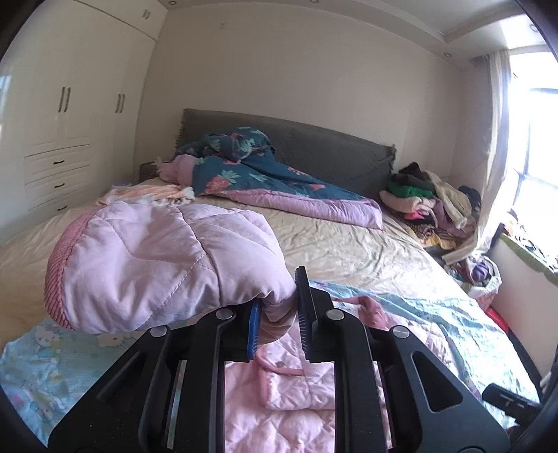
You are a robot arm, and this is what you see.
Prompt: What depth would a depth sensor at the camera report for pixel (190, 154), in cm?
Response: About 148 centimetres.

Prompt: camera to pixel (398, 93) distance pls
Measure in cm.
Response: About 179 centimetres.

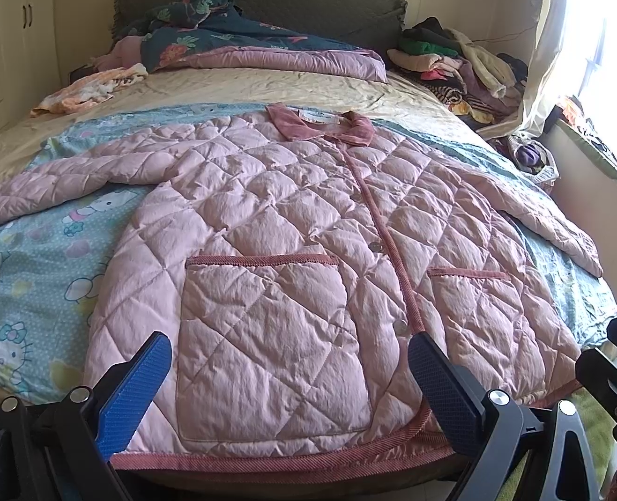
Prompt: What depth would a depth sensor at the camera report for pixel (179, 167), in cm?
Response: About 37 centimetres.

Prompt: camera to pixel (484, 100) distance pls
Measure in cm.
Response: About 147 centimetres.

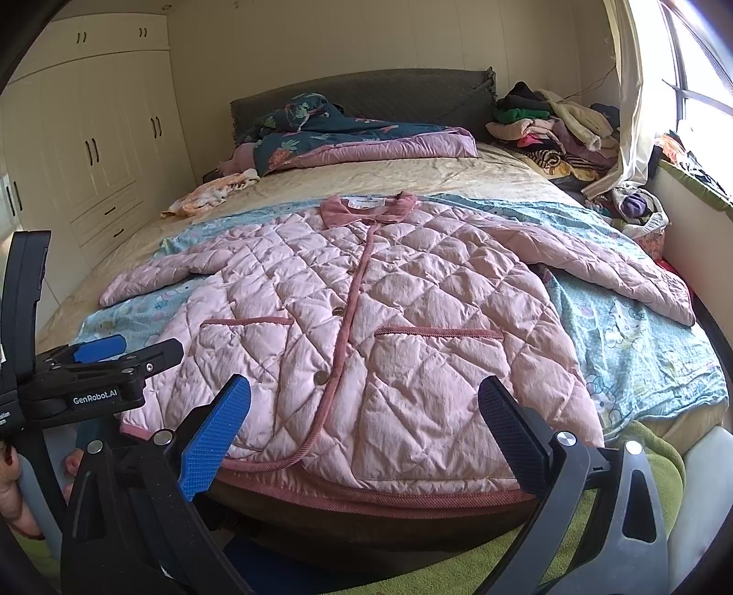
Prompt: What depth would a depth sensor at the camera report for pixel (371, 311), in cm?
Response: About 32 centimetres.

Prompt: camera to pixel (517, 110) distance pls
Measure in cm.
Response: About 130 centimetres.

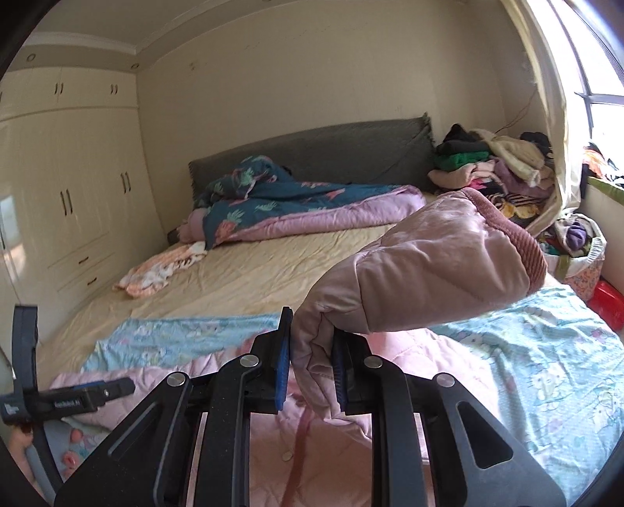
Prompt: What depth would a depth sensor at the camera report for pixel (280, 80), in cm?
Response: About 168 centimetres.

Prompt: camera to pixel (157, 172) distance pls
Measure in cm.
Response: About 215 centimetres.

